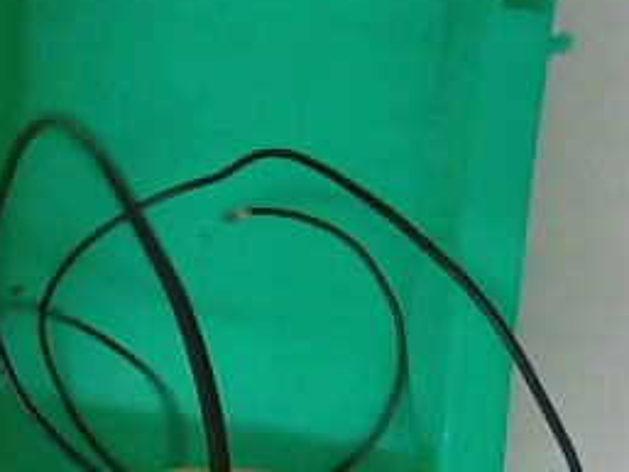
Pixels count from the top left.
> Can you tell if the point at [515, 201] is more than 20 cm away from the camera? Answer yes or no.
no
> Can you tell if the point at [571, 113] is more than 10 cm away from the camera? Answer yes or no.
yes
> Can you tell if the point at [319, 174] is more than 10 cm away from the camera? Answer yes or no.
yes
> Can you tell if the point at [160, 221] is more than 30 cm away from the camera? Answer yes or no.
no
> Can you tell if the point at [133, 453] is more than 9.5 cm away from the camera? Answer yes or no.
yes
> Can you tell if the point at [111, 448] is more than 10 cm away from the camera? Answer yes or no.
yes
